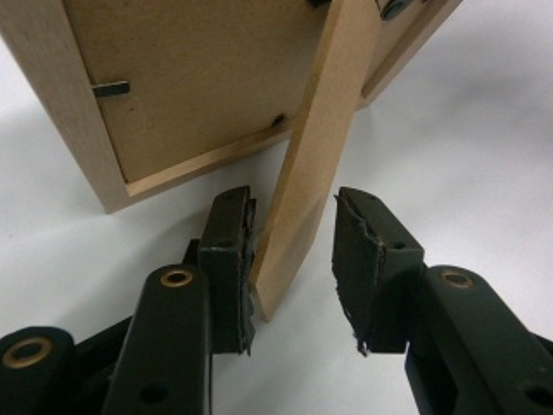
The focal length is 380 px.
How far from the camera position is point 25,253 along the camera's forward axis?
0.117 meters

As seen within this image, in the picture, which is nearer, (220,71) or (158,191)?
(220,71)

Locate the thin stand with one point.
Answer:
(317, 156)

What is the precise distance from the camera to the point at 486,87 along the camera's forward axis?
0.611 ft

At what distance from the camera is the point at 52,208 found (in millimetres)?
125

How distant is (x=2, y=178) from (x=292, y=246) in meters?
0.106

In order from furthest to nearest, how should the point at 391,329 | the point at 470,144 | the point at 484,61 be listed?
the point at 484,61 → the point at 470,144 → the point at 391,329

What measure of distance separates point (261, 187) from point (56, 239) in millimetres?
73

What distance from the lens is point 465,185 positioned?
0.159 metres

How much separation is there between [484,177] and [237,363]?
0.127 meters

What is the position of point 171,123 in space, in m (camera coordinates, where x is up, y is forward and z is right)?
(0.024, 0.106, -0.030)

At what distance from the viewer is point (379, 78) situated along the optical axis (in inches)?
5.90

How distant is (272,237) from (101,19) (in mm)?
53

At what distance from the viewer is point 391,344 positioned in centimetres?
7.1

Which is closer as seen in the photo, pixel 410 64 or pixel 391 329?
pixel 391 329

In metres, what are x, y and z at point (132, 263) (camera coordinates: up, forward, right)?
(-0.019, 0.122, -0.048)

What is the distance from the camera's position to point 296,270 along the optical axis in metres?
0.124

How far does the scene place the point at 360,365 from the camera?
0.121 m
